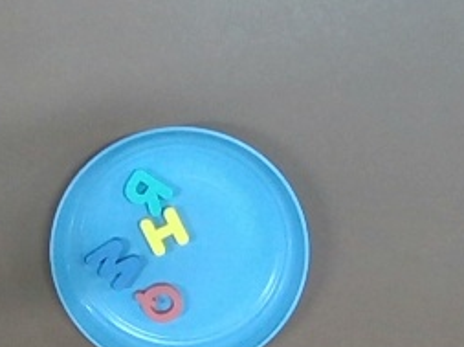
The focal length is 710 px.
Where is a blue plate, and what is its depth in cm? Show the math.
Pixel: (180, 237)
Opposite edges: (50, 250), (309, 250)
Apparent span = 309 - 50 = 259 px
Real span: about 19.7 cm
Depth = focal length * real span / apparent span = 710 * 19.7 / 259 = 54.0 cm
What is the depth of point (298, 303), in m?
0.574
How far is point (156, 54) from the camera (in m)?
0.527
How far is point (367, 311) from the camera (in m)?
0.575
